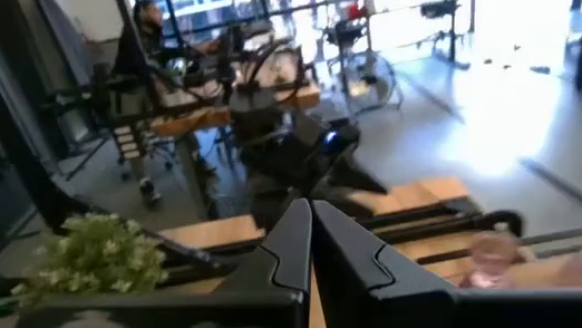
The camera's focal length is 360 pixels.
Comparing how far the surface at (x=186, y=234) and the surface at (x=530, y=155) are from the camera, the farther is the surface at (x=530, y=155).
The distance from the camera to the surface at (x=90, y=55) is 3.7 meters.
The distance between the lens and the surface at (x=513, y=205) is 2.0 meters.
